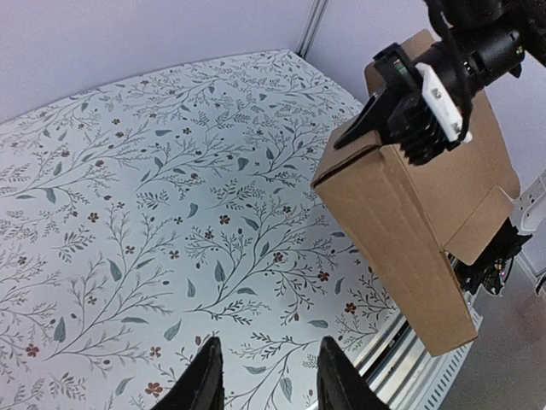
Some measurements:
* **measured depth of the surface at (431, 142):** 14.8 cm
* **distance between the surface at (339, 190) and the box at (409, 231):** 6.8 cm
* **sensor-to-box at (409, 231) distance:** 21.5 cm
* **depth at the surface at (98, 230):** 36.2 cm
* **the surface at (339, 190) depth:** 21.9 cm
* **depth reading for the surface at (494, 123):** 34.2 cm
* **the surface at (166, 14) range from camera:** 51.9 cm
